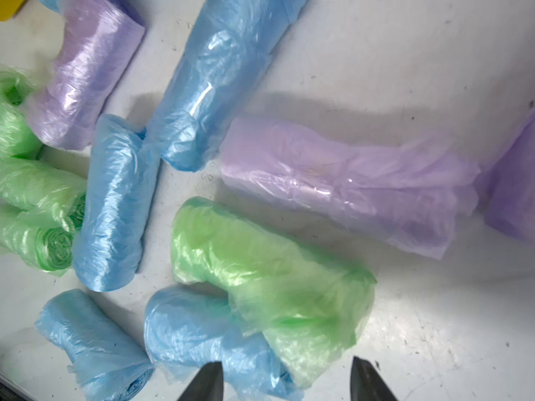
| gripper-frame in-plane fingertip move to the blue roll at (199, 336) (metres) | 0.05 to the left and 0.03 down |
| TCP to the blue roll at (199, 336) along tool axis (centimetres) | 4 |
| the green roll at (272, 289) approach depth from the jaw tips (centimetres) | 3 |
